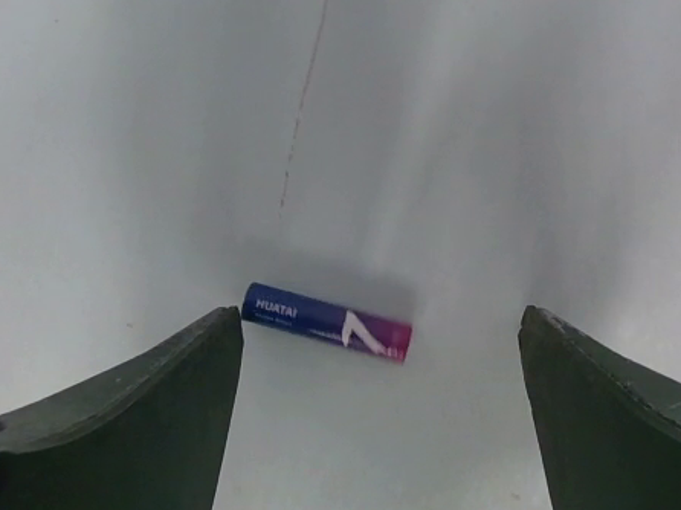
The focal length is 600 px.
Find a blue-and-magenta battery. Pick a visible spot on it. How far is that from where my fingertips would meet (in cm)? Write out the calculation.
Where the fingertips would meet: pixel (378, 320), depth ≈ 14.9 cm
Blue-and-magenta battery: pixel (329, 321), depth ≈ 15.4 cm
Ahead = object depth - fingertip depth = 15.4 - 14.9 = 0.5 cm
Right of the fingertips ≈ -1.3 cm
Down from the fingertips ≈ 0.1 cm
Distance = √(ahead² + right² + down²) = √(0.5² + (-1.3)² + 0.1²) = 1.4 cm
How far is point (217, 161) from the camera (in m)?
0.161
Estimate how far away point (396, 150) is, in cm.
15.7
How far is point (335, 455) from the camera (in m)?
0.165
